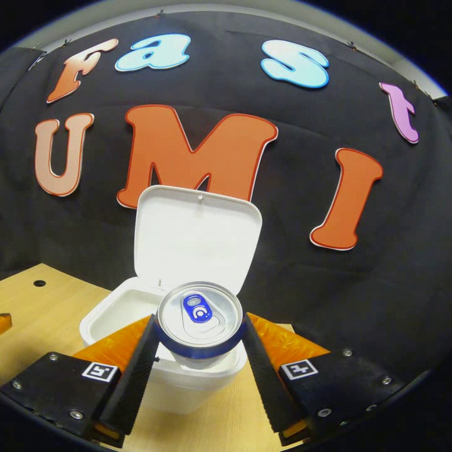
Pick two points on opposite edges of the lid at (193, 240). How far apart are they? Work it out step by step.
True span ≈ 19.4 cm
Edges: (135, 232), (255, 249)
Apparent span = √((255 - 135)² + (249 - 232)²) = 121 px
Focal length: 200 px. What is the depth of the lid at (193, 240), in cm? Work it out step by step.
Distance = focal length · true span / apparent span = 200 · 19.4 / 121 = 32.1 cm
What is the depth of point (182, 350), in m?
0.107
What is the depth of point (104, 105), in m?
0.386
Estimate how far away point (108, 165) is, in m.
0.459
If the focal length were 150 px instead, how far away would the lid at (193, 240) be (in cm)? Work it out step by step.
Distance = focal length · true span / apparent span = 150 · 19.4 / 121 = 24.0 cm
